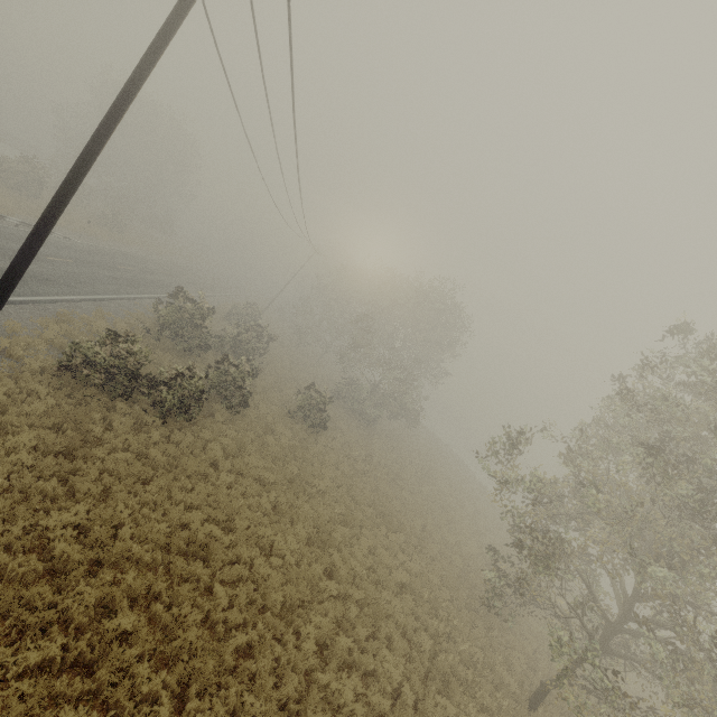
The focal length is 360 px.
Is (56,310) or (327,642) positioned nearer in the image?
(327,642)

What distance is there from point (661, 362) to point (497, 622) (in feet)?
43.7

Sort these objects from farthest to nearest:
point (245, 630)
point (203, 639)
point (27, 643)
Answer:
point (245, 630), point (203, 639), point (27, 643)

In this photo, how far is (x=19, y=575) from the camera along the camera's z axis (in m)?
6.79

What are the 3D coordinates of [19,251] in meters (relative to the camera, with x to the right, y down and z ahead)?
(-6.56, -2.07, 6.94)

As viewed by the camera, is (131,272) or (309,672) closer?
(309,672)

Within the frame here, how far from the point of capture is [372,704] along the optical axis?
8742 millimetres

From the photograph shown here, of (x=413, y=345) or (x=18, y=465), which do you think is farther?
(x=413, y=345)

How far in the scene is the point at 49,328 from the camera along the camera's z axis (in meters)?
14.1

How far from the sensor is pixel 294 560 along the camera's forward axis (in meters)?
11.4

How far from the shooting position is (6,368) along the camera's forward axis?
11.5 m

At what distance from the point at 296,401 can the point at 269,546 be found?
1293 centimetres

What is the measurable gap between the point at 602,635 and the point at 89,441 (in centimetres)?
1796

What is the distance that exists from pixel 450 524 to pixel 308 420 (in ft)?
38.1

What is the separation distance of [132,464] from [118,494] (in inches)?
46.2

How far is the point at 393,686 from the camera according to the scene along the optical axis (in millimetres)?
9727

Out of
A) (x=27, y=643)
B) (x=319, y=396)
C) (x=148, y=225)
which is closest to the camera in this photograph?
(x=27, y=643)

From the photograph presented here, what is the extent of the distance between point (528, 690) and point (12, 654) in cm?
1600

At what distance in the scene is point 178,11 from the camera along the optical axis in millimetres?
6504
